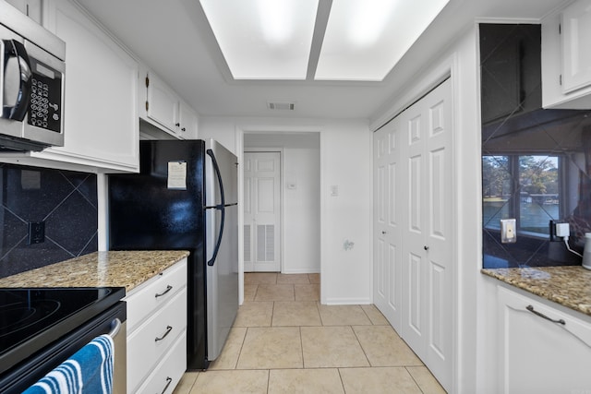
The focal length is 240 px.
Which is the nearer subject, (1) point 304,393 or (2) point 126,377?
(2) point 126,377

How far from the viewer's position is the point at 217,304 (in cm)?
180

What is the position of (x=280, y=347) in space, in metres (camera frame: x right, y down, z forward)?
(-0.13, 1.26, 2.04)

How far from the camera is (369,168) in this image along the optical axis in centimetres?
289

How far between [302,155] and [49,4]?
10.6 feet

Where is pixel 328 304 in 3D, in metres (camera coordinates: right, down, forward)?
(0.38, 1.25, 2.85)

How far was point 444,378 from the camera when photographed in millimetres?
1576

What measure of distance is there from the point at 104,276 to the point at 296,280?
2853 millimetres

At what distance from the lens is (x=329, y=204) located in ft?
9.45

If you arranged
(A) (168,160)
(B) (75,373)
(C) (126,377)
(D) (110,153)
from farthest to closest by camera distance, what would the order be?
1. (A) (168,160)
2. (D) (110,153)
3. (C) (126,377)
4. (B) (75,373)

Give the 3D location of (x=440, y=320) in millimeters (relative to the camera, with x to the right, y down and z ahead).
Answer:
(964, 826, 1626)

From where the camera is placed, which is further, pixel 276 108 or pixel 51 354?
pixel 276 108

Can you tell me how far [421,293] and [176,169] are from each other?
6.63ft

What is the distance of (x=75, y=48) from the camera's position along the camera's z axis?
1156mm

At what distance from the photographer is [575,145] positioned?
1.30 m

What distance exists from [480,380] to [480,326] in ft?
0.95

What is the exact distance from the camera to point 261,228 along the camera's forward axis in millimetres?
4094

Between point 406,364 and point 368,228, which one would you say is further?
point 368,228

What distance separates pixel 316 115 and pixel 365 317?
225 centimetres

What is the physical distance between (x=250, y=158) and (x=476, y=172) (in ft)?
10.7

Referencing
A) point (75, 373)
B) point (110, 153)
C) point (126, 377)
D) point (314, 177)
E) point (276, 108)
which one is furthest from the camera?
point (314, 177)

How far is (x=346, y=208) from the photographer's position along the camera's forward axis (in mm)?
2887

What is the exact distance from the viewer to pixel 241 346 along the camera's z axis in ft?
6.72
